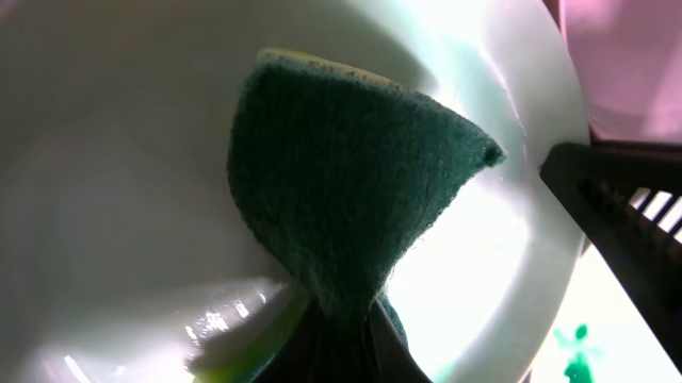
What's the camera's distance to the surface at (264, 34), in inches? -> 3.5 in.
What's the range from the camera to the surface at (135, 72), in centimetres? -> Roughly 8.2 cm from the viewpoint.
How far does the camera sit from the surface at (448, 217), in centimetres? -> It's roughly 12.8 cm from the lens.
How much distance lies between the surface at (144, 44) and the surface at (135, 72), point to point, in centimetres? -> Looks like 0.7 cm.
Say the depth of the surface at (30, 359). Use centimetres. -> 8.1 cm or so.
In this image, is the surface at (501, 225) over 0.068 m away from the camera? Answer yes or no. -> Yes.
